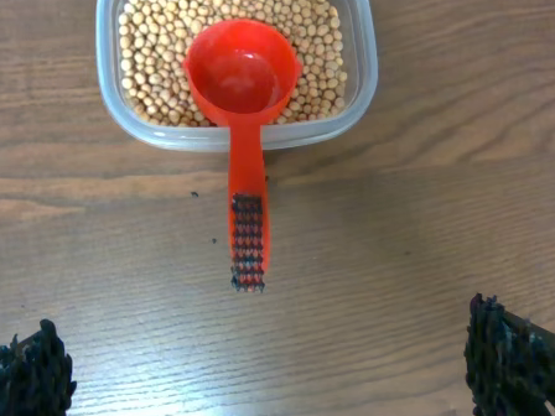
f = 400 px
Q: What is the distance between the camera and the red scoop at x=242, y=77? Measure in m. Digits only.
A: 0.237
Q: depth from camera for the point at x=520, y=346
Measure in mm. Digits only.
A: 75
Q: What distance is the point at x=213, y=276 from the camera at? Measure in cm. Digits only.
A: 28.3
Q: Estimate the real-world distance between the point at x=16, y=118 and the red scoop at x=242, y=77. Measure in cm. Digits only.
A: 16.5
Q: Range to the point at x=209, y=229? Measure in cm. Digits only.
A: 28.5
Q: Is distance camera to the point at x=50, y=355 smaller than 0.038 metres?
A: No
